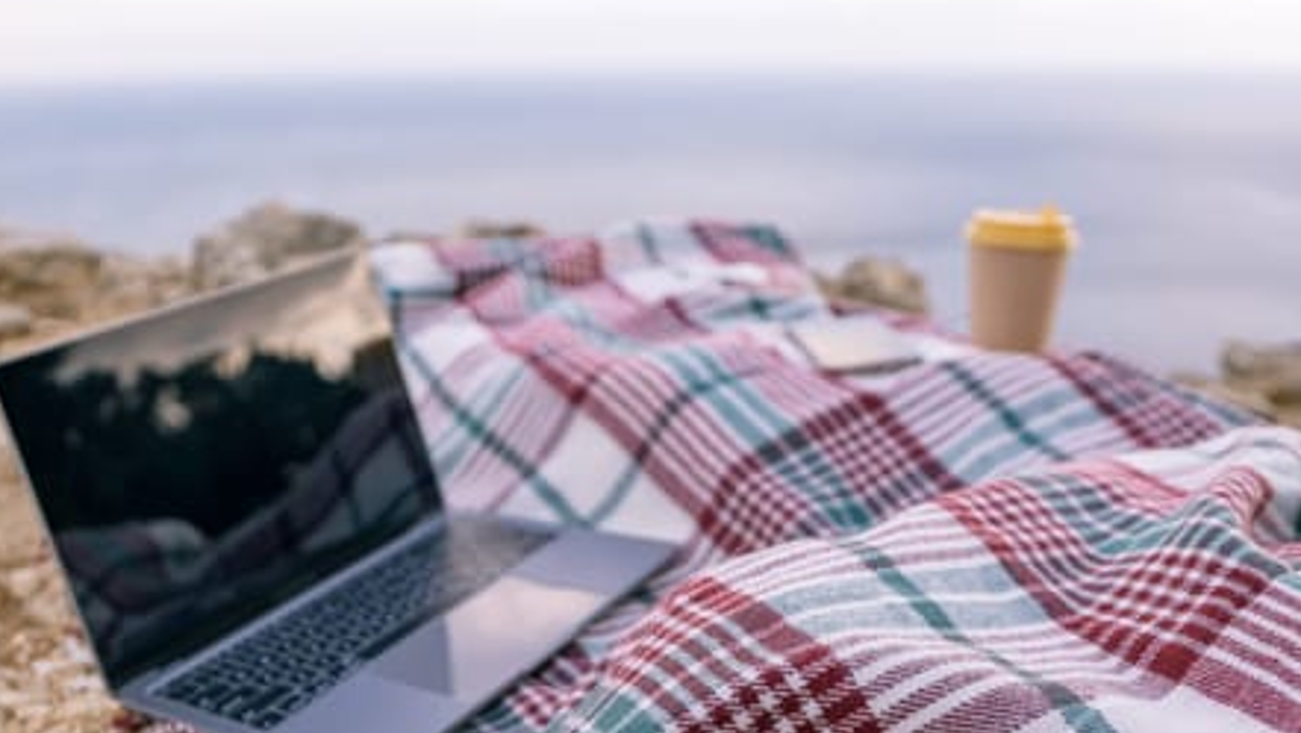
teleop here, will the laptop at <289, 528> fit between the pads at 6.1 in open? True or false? false
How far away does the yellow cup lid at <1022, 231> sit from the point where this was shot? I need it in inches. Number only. 45.7
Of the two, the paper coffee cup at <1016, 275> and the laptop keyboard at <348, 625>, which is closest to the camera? laptop keyboard
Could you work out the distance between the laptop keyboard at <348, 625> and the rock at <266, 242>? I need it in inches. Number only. 35.3
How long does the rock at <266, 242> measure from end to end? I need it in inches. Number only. 7.7
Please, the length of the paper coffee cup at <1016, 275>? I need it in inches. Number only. 4.3
